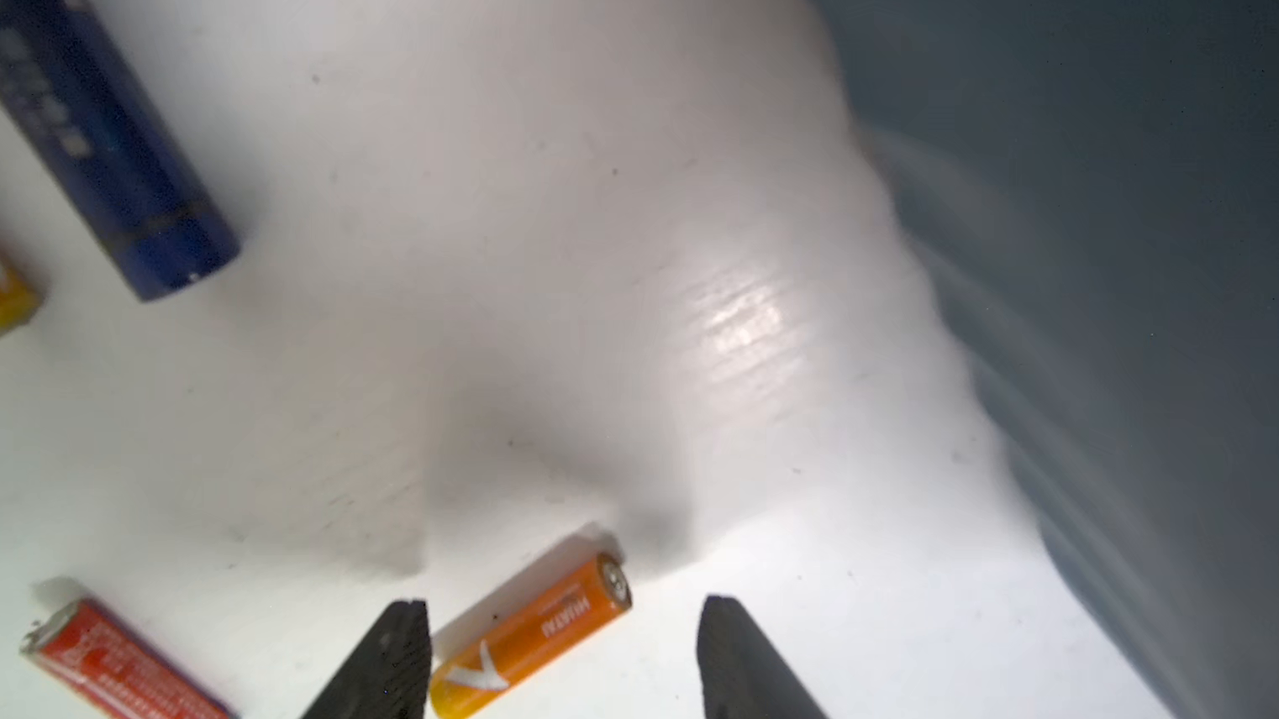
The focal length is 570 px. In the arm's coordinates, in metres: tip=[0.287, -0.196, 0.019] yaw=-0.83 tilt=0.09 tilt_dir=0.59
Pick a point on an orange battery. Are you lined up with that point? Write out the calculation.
Orange battery: pixel (530, 639)
Going straight down, the gripper lands at: (571, 594)
Error right in the picture ≈ -0.007 m
Error up in the picture ≈ -0.008 m
Picture right, in the arm's axes = (cos(yaw), sin(yaw)) = (cos(-0.83), sin(-0.83)) = (0.675, -0.738)
Picture up, in the arm's axes = (-sin(yaw), cos(yaw)) = (0.738, 0.675)
Move = error right × picture right + error up × picture up = -0.007 × (0.675, -0.738) + (-0.008) × (0.738, 0.675) = (-0.011, 0.000) m
New position = tip + move = (0.287, -0.196) + (-0.011, 0.000) = (0.276, -0.196) m
Distance to move = √((-0.011)² + 0.000²) = 0.011 m
Lined up (within 0.02 m)? 0.011 < 0.02, so yes
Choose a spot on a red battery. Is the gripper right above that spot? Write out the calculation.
Red battery: pixel (134, 685)
Going straight down, the gripper lands at: (571, 594)
Error right in the picture ≈ -0.081 m
Error up in the picture ≈ -0.018 m
Picture right, in the arm's axes = (cos(yaw), sin(yaw)) = (cos(-0.83), sin(-0.83)) = (0.675, -0.738)
Picture up, in the arm's axes = (-sin(yaw), cos(yaw)) = (0.738, 0.675)
Move = error right × picture right + error up × picture up = -0.081 × (0.675, -0.738) + (-0.018) × (0.738, 0.675) = (-0.068, 0.048) m
New position = tip + move = (0.287, -0.196) + (-0.068, 0.048) = (0.219, -0.148) m
Distance to move = √((-0.068)² + 0.048²) = 0.083 m
Lined up (within 0.02 m)? 0.083 ≥ 0.02, so no
